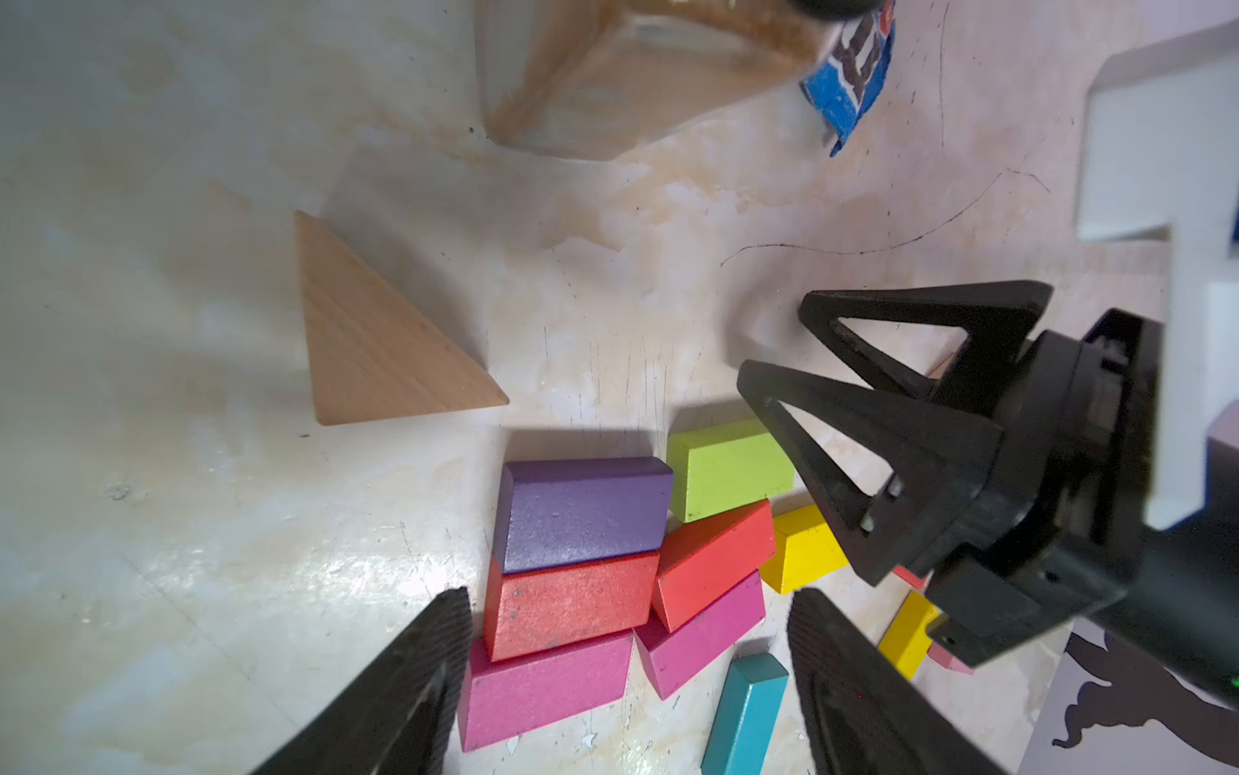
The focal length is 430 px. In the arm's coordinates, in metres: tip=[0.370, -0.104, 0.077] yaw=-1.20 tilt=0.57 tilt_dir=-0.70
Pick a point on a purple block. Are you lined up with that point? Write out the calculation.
Purple block: pixel (578, 509)
Where the gripper would land: (545, 510)
Offset right in the picture ≈ 0.012 m
Offset up in the picture ≈ -0.003 m
Picture right, in the arm's axes = (cos(yaw), sin(yaw)) = (cos(-1.20), sin(-1.20)) = (0.362, -0.932)
Picture up, in the arm's axes = (-sin(yaw), cos(yaw)) = (0.932, 0.362)
Move = offset right * picture right + offset up * picture up = 0.012 * (0.362, -0.932) + (-0.003) * (0.932, 0.362) = (0.002, -0.012) m
Goal = tip + move = (0.370, -0.104) + (0.002, -0.012) = (0.372, -0.116) m
Distance to move = sqrt(0.002^2 + (-0.012)^2) = 0.012 m
Lined up (within 0.02 m)? 0.012 < 0.02, so yes
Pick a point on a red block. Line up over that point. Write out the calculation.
Red block: pixel (720, 547)
Where the gripper would land: (545, 510)
Offset right in the picture ≈ 0.075 m
Offset up in the picture ≈ -0.036 m
Picture right, in the arm's axes = (cos(yaw), sin(yaw)) = (cos(-1.20), sin(-1.20)) = (0.362, -0.932)
Picture up, in the arm's axes = (-sin(yaw), cos(yaw)) = (0.932, 0.362)
Move = offset right * picture right + offset up * picture up = 0.075 * (0.362, -0.932) + (-0.036) * (0.932, 0.362) = (-0.006, -0.083) m
Goal = tip + move = (0.370, -0.104) + (-0.006, -0.083) = (0.364, -0.187) m
Distance to move = sqrt((-0.006)^2 + (-0.083)^2) = 0.083 m
Lined up before moving (within 0.02 m)? 0.083 >= 0.02, so no
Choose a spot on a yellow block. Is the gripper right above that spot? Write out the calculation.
Yellow block: pixel (810, 555)
Where the gripper would land: (545, 510)
Offset right in the picture ≈ 0.134 m
Offset up in the picture ≈ -0.058 m
Picture right, in the arm's axes = (cos(yaw), sin(yaw)) = (cos(-1.20), sin(-1.20)) = (0.362, -0.932)
Picture up, in the arm's axes = (-sin(yaw), cos(yaw)) = (0.932, 0.362)
Move = offset right * picture right + offset up * picture up = 0.134 * (0.362, -0.932) + (-0.058) * (0.932, 0.362) = (-0.006, -0.146) m
Goal = tip + move = (0.370, -0.104) + (-0.006, -0.146) = (0.364, -0.250) m
Distance to move = sqrt((-0.006)^2 + (-0.146)^2) = 0.146 m
Lined up (within 0.02 m)? 0.146 >= 0.02, so no
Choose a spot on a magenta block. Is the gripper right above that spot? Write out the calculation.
Magenta block: pixel (677, 652)
Where the gripper would land: (545, 510)
Offset right in the picture ≈ 0.055 m
Offset up in the picture ≈ -0.077 m
Picture right, in the arm's axes = (cos(yaw), sin(yaw)) = (cos(-1.20), sin(-1.20)) = (0.362, -0.932)
Picture up, in the arm's axes = (-sin(yaw), cos(yaw)) = (0.932, 0.362)
Move = offset right * picture right + offset up * picture up = 0.055 * (0.362, -0.932) + (-0.077) * (0.932, 0.362) = (-0.052, -0.079) m
Goal = tip + move = (0.370, -0.104) + (-0.052, -0.079) = (0.318, -0.183) m
Distance to move = sqrt((-0.052)^2 + (-0.079)^2) = 0.095 m
Lined up (within 0.02 m)? 0.095 >= 0.02, so no
